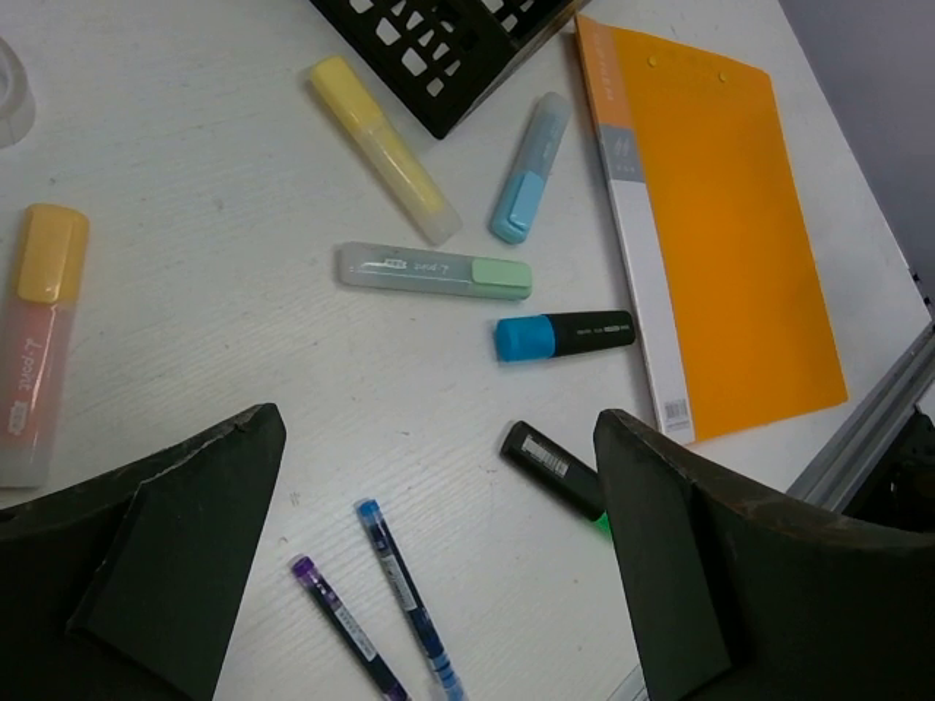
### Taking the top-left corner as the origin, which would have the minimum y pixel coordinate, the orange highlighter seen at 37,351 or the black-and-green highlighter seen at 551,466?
the orange highlighter

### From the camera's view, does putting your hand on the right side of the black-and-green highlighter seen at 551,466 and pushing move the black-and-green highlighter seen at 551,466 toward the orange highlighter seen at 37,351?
yes

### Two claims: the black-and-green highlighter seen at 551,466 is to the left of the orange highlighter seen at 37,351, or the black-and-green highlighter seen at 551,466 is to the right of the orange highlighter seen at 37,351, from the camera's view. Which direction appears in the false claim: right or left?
left

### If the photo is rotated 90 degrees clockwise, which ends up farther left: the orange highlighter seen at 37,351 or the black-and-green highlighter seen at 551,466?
the black-and-green highlighter

